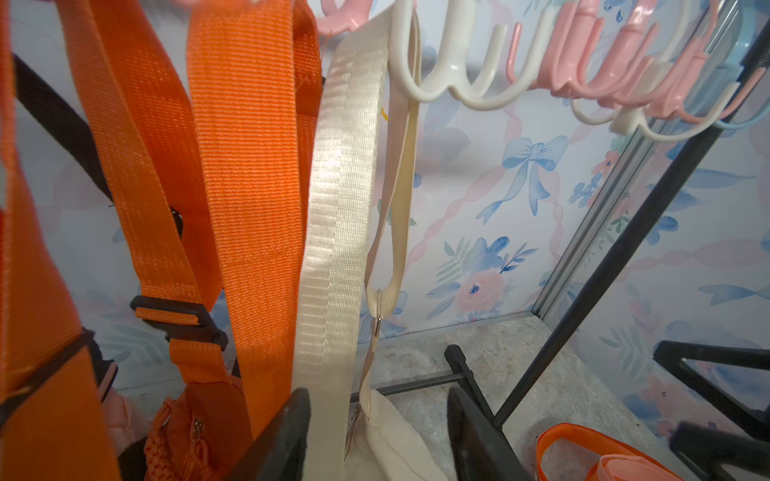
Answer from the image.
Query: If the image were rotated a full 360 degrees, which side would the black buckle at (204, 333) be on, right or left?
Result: Left.
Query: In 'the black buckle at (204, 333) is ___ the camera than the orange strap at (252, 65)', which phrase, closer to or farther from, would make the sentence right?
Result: Farther from.
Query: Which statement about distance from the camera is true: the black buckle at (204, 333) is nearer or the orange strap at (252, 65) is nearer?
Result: The orange strap is nearer.
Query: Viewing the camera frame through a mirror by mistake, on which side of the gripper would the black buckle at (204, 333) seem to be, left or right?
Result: Right.
